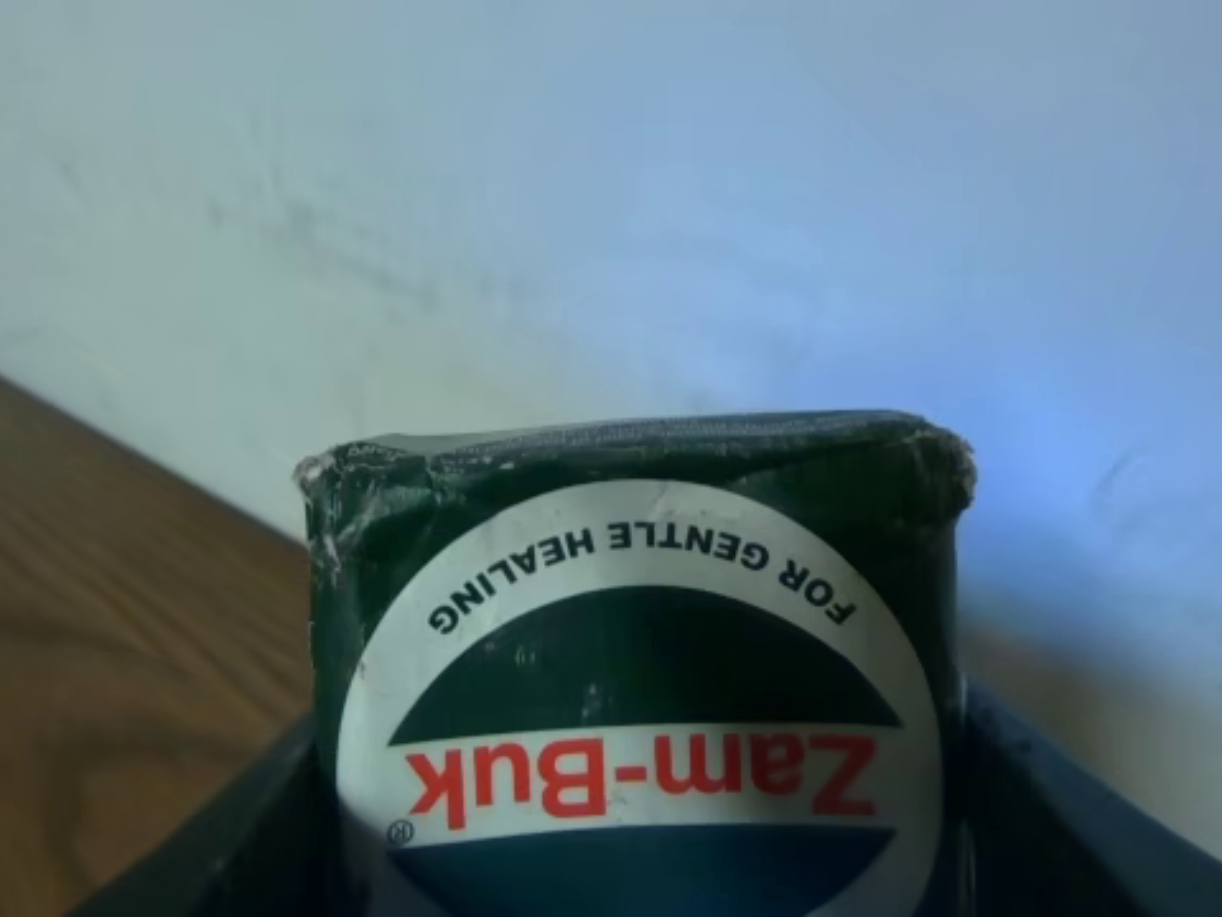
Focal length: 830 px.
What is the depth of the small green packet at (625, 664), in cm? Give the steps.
Real span ~ 5.8 cm
Endpoints: (314, 664), (955, 664)
Span in the image = 955 - 314 = 641 px
Depth = focal length * real span / span in the image = 830 * 5.8 / 641 = 7.5 cm
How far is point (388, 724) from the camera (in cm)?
7.0
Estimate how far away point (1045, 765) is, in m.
0.068
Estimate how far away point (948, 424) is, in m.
0.173
